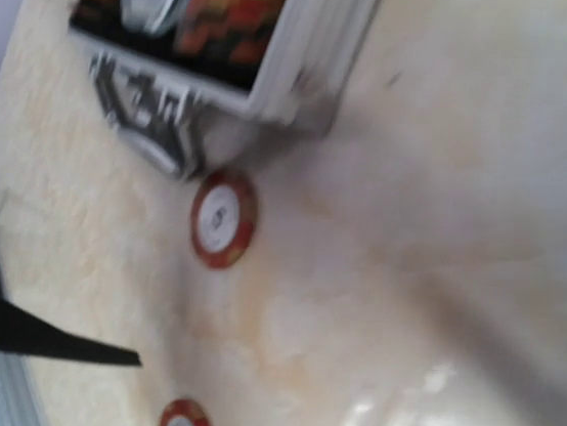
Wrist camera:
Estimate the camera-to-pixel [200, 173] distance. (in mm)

Its depth is about 216 mm.

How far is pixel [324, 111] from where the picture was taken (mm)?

Roughly 167 mm.

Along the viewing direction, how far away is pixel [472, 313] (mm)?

That's 128 mm.

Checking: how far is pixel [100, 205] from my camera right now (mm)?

About 299 mm.

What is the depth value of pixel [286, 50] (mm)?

Its depth is about 148 mm.

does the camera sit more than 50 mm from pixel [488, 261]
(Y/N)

Y.

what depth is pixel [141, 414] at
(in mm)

The depth is 240 mm.

